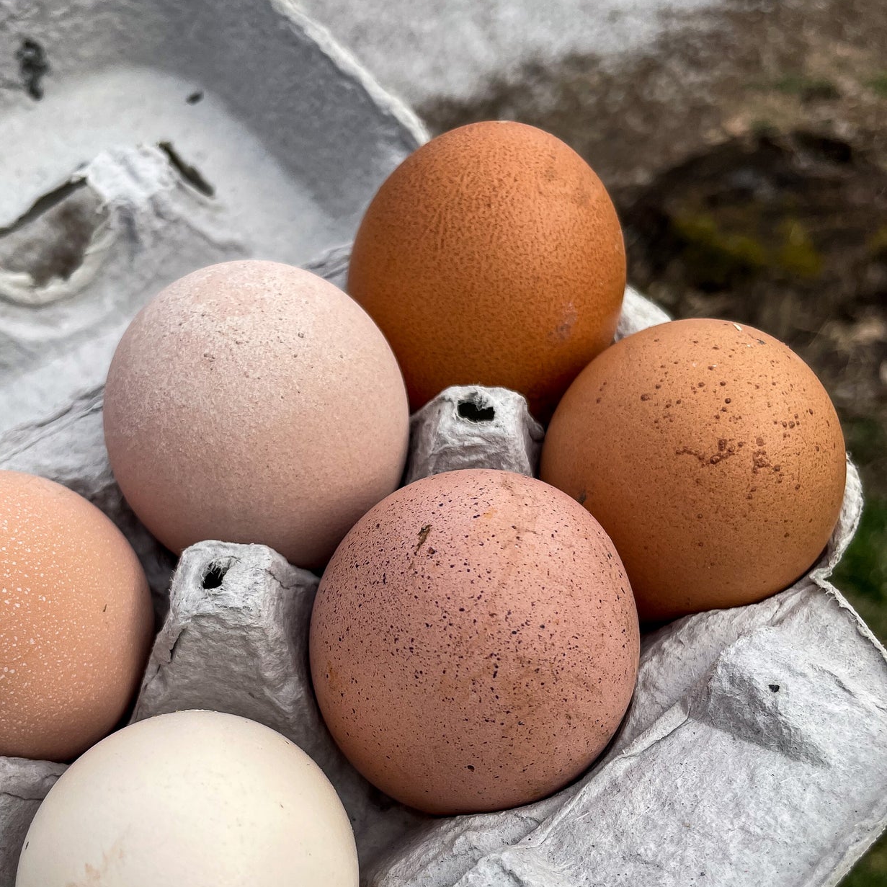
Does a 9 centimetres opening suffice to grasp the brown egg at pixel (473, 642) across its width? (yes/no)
yes
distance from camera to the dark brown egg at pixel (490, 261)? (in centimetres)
21.8 centimetres
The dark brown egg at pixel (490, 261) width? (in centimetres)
4.3 centimetres
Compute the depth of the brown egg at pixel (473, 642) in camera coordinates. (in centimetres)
18.4 centimetres
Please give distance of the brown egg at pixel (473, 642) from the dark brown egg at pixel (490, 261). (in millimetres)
65 millimetres
